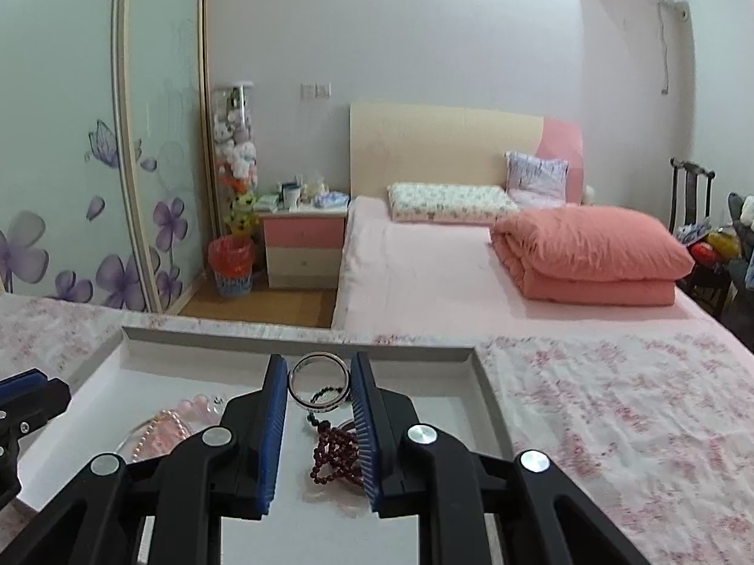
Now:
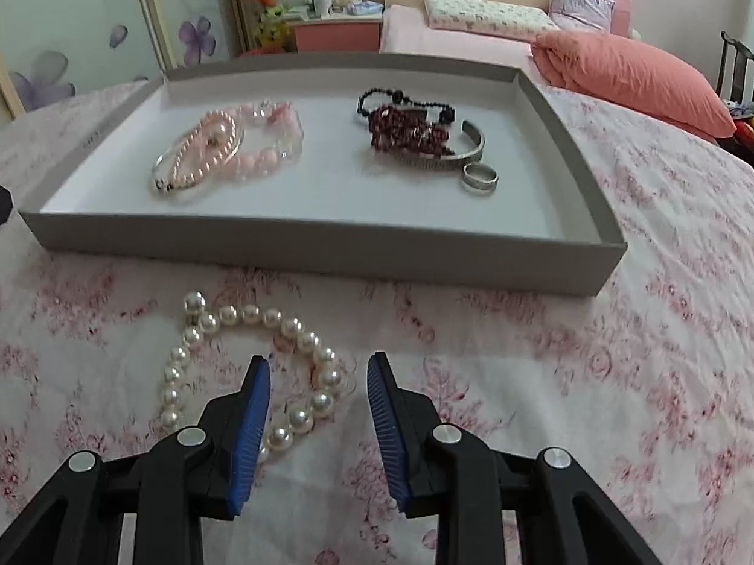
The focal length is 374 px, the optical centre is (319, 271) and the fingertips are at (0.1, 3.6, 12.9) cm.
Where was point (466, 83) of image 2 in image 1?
[417, 368]
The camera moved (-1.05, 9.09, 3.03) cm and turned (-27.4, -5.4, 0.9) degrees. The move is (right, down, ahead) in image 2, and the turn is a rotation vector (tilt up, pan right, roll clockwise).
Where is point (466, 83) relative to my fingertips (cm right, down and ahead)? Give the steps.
Same point in image 1: (417, 368)
Lens distortion: too large to triangulate
Depth ≈ 26.0 cm
Right of the camera ≈ 12.1 cm
Down from the camera ≈ -15.4 cm
From the fingertips = (right, down, depth) - fingertips = (12.1, -15.4, 26.0) - (0.1, 3.6, 12.9) = (12.0, -19.0, 13.1) cm
Between the fingers? no
